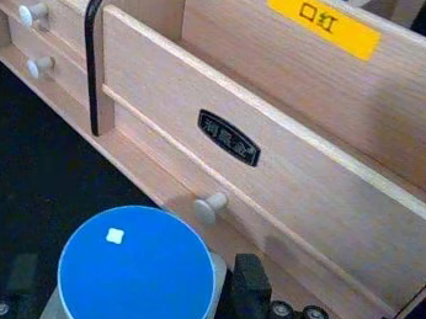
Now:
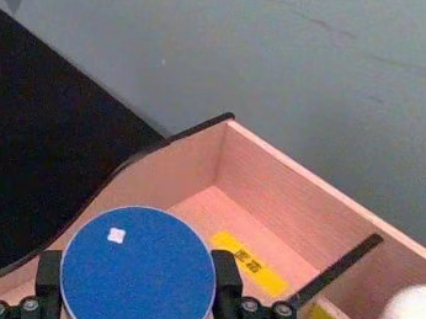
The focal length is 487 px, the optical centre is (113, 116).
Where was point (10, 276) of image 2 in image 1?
out of view
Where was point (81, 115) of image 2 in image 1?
out of view
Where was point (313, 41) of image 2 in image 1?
out of view
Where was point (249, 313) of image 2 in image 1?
on the gripper
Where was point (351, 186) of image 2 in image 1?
out of view
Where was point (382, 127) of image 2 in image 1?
out of view
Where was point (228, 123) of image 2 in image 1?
out of view
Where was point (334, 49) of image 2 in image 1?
out of view
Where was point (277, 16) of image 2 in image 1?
out of view
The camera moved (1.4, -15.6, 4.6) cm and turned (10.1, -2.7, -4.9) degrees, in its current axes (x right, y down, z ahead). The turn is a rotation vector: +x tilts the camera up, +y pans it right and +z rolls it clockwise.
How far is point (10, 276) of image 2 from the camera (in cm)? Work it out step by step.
Match in image 1: out of view, so can't triangulate
Estimated depth ≈ 25.5 cm
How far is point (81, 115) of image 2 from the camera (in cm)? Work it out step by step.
Match in image 1: out of view, so can't triangulate
Estimated depth ≈ 54.3 cm
